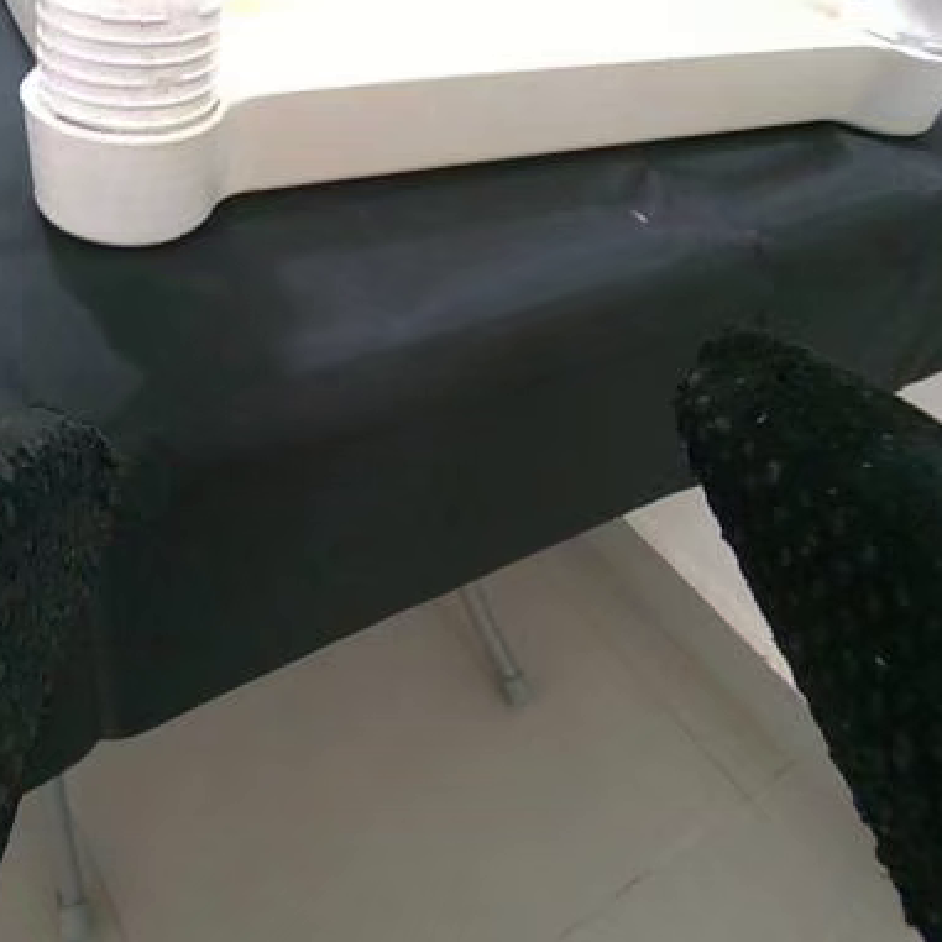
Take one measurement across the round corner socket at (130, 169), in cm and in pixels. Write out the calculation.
Real span ≈ 6.1 cm
Edges: (31, 149), (223, 188)
Span in the image = √((223 - 31)² + (188 - 149)²) = 196 px
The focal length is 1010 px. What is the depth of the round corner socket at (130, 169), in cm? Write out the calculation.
Depth = focal length · real span / span in the image = 1010 · 6.1 / 196 = 31.4 cm
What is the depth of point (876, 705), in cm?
7.1
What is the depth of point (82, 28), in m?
0.267
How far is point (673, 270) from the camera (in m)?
0.348
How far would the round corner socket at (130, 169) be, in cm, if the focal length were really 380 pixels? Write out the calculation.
Depth = focal length · real span / span in the image = 380 · 6.1 / 196 = 11.8 cm
